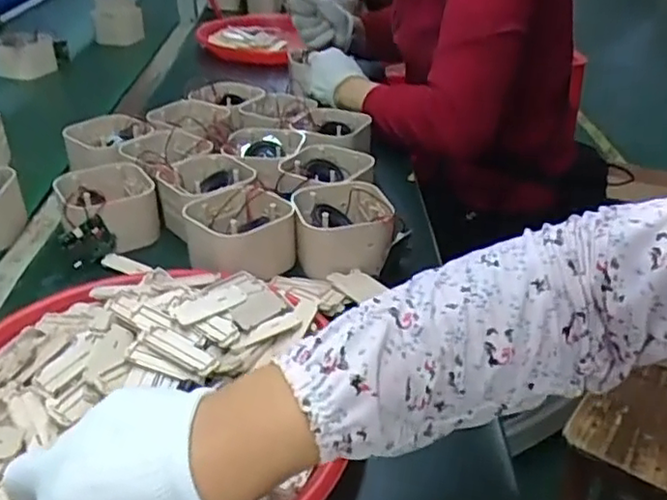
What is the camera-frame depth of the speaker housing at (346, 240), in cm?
63.5
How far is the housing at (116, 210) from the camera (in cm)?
66.9
